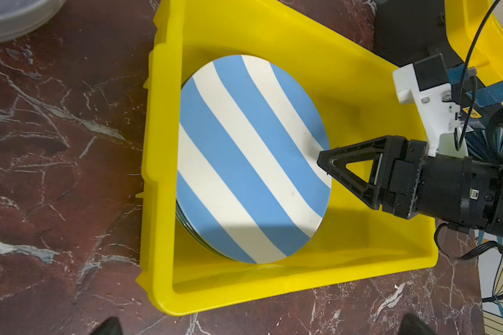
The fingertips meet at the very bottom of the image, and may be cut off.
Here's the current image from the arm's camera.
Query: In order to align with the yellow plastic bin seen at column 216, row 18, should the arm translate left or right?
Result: left
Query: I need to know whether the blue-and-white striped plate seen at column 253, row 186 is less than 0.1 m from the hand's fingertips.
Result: No.
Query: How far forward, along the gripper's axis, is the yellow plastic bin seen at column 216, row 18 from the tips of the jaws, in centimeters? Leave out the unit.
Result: 24.0
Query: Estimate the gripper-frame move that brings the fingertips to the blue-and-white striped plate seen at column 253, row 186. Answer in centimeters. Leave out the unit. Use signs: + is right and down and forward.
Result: (-0.4, 6.6, 19.5)
